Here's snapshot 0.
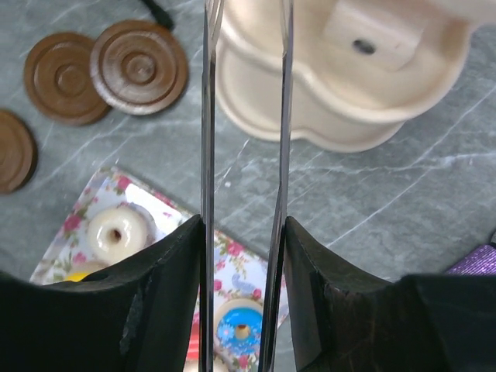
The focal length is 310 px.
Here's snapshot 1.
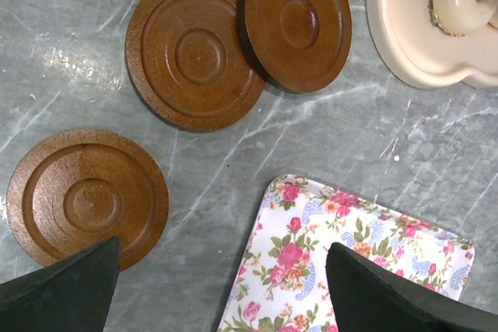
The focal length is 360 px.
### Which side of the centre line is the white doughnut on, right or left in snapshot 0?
Left

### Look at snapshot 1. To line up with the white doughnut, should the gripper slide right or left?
Right

